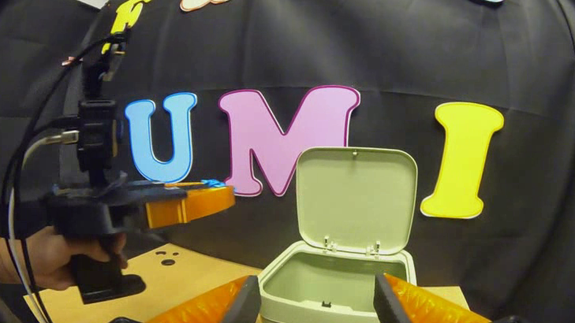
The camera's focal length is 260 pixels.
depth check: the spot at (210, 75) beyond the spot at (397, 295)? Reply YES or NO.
YES
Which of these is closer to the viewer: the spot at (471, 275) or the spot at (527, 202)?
It's the spot at (527, 202).
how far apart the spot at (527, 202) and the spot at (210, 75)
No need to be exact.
Close to 89 cm.
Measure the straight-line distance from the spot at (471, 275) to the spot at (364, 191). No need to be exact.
Around 49 cm.
